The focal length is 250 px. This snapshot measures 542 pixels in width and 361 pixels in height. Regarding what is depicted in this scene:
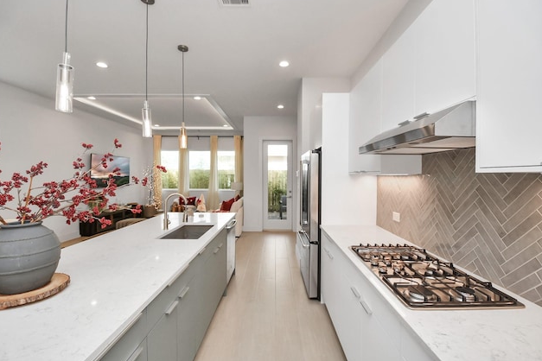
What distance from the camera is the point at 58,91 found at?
4.33 ft

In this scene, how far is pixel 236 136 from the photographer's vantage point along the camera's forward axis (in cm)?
803

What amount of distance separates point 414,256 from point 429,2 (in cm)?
191

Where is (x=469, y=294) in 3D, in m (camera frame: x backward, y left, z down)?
(-1.05, -0.83, 0.48)

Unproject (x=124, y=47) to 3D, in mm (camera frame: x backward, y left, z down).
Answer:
(-3012, 1750, -1579)

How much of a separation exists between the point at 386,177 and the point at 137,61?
11.2 ft

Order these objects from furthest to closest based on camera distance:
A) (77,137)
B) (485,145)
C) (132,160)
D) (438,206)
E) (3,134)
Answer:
1. (132,160)
2. (77,137)
3. (3,134)
4. (438,206)
5. (485,145)

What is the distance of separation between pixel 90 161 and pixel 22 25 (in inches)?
167

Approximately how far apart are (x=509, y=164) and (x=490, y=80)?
12.6 inches

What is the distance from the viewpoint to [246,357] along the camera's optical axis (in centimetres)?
189

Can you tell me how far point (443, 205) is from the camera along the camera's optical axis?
5.43 ft

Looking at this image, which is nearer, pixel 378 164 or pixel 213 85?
pixel 378 164

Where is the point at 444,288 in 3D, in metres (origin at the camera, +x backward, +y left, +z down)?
(-1.14, -0.79, 0.49)

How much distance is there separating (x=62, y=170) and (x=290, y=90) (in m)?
4.96

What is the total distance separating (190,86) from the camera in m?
4.23

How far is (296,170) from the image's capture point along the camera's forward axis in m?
6.16

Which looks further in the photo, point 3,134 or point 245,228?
point 245,228

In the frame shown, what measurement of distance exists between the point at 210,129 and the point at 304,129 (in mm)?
4937

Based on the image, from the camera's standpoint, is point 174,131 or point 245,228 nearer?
point 245,228

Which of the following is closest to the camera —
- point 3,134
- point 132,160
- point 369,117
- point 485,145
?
point 485,145

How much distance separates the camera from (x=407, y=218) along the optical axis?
2.09 metres

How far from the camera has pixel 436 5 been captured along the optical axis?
124 centimetres

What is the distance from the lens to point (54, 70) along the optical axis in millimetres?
3646
